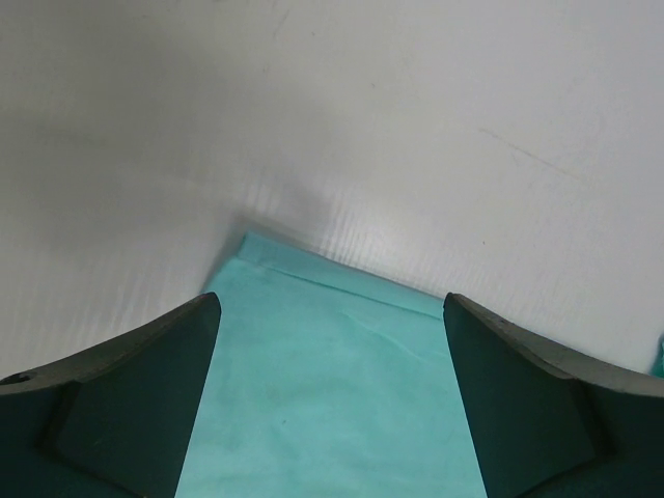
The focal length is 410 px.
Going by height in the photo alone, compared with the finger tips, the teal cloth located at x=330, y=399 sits lower.
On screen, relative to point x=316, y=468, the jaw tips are higher.
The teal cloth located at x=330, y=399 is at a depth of 23.1 cm.
